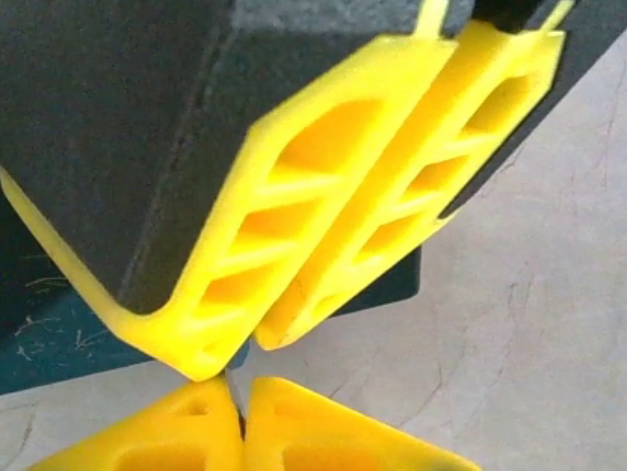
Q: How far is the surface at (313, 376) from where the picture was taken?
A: 22.9 centimeters
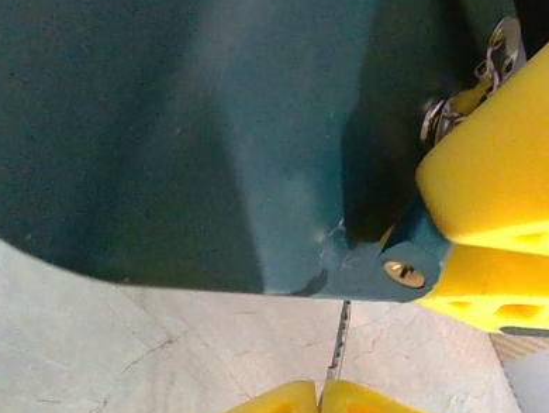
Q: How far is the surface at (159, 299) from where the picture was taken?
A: 20.4 centimeters
